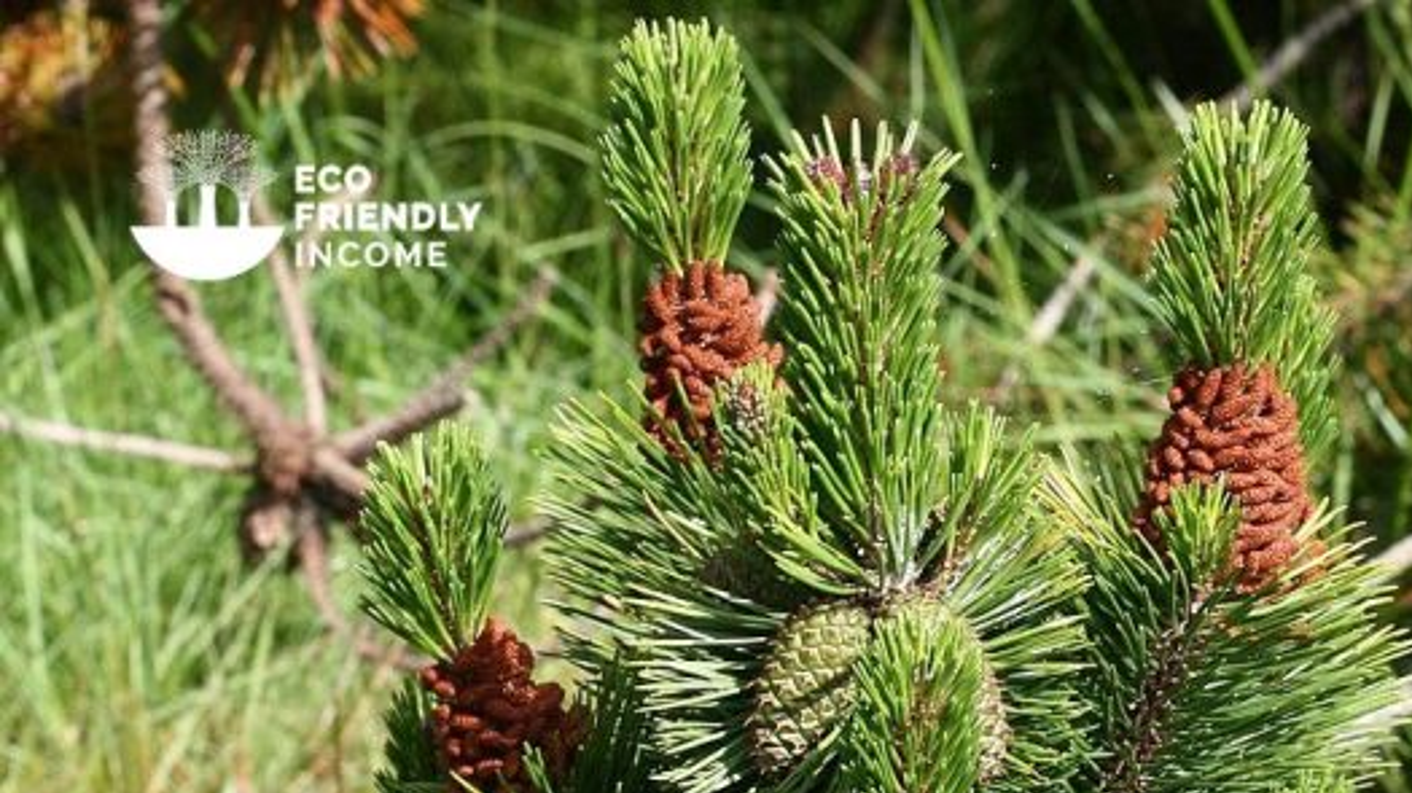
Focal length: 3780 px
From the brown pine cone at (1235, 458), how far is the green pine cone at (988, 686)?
6.7 cm
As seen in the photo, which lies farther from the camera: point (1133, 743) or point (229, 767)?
point (229, 767)
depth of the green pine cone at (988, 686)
74.3 cm
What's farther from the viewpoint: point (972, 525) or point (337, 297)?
point (337, 297)
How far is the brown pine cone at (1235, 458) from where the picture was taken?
75.0 cm
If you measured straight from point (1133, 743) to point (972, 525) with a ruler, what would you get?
6.2 cm
